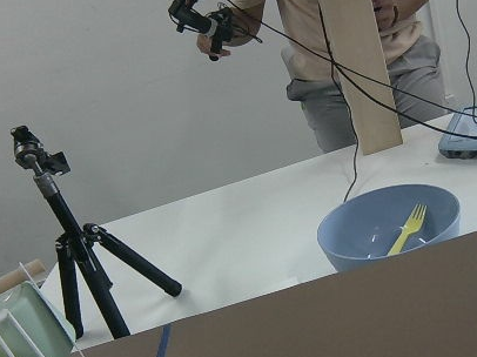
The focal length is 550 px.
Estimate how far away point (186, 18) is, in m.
1.202
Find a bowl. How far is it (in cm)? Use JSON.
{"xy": [357, 234], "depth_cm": 80.7}
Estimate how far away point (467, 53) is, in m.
2.439
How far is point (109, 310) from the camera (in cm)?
77.4
